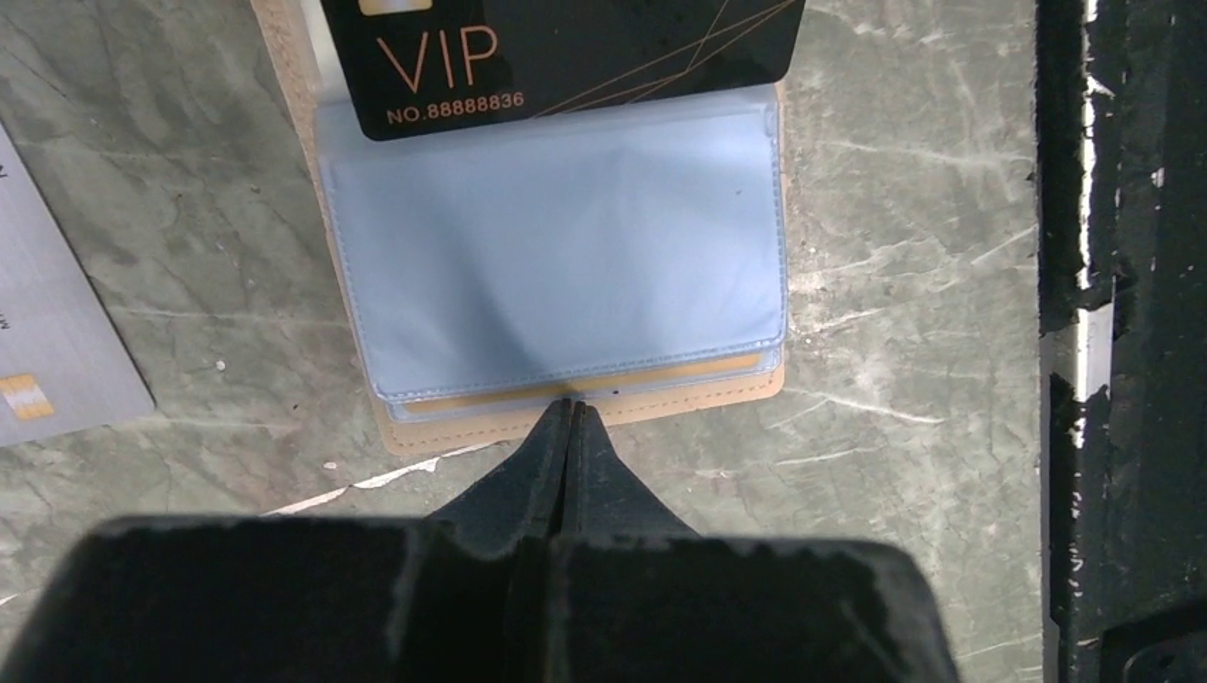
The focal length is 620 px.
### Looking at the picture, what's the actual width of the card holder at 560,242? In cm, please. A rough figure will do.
6 cm

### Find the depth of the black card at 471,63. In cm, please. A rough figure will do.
11 cm

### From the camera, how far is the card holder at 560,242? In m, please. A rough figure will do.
0.13 m

